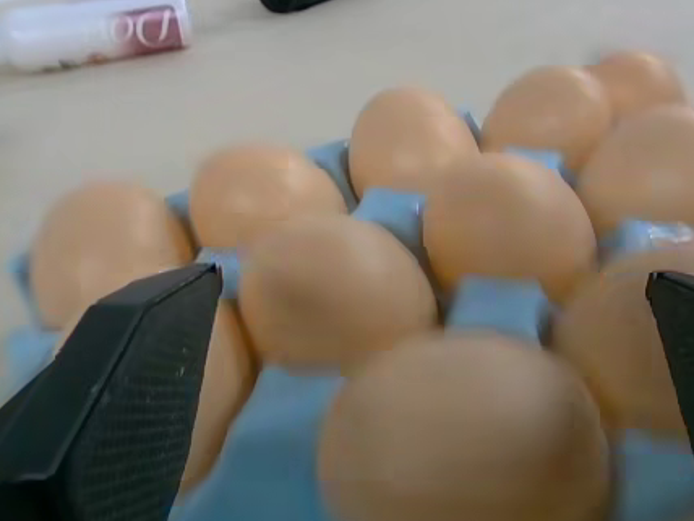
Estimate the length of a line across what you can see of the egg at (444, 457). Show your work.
Physical span ≈ 4.5 cm
Edges: (318, 457), (608, 457)
Span in the image = 608 − 318 = 290 px
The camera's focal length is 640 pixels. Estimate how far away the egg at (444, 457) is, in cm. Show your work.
Distance from the camera = focal length × physical span / span in the image = 640 × 4.5 / 290 = 9.9 cm
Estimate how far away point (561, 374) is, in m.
0.104
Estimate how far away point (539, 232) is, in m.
0.145
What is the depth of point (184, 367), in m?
0.087
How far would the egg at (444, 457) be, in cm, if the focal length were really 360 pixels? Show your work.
Distance from the camera = focal length × physical span / span in the image = 360 × 4.5 / 290 = 5.6 cm
